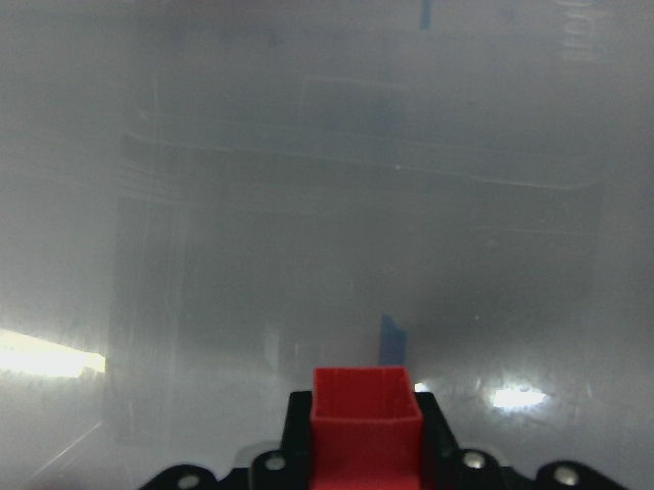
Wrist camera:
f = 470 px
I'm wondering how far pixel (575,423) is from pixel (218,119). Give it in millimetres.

176 millimetres

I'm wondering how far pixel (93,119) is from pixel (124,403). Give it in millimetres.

112 millimetres

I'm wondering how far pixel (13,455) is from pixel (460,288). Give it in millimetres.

191 millimetres

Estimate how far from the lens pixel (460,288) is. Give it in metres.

The camera is 0.176 metres from pixel (460,288).

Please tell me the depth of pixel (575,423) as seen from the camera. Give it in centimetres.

Its depth is about 17.7 centimetres.

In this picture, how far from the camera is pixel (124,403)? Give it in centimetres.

18.7 centimetres or so.

